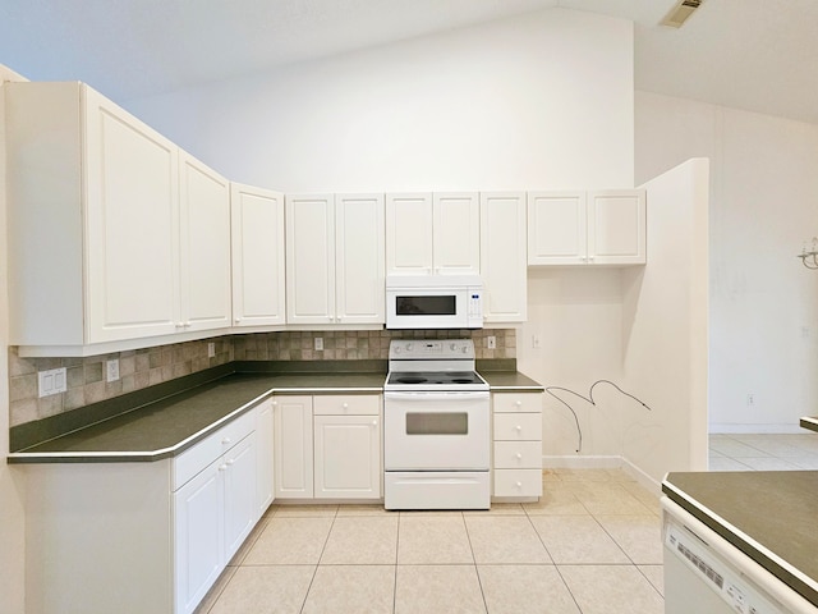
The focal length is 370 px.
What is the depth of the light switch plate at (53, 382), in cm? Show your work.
Endpoints: (52, 369), (52, 395)
Actual size ~ 12.2 cm
Size in pixels = 395 - 369 = 26 px
Depth = focal length * actual size / size in pixels = 370 * 12.2 / 26 = 173.6 cm
